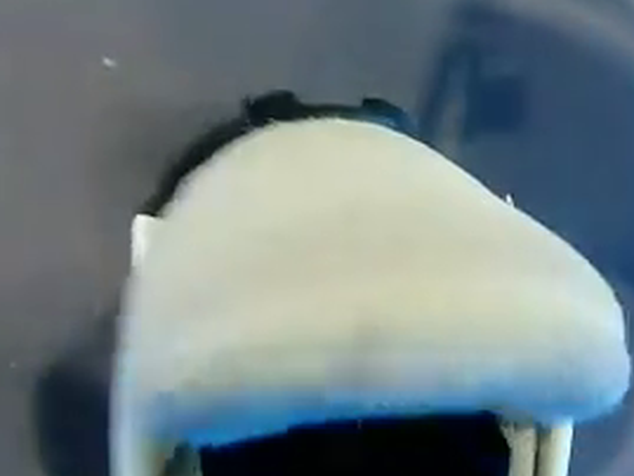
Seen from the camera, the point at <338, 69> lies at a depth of 14.6 cm.
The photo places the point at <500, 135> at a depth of 15.6 cm.
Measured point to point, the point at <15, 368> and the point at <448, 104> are 16.6 cm apart.
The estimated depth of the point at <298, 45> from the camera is 14.4 cm.
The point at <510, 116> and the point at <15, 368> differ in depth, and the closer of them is the point at <15, 368>.
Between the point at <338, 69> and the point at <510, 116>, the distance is 6.1 cm.
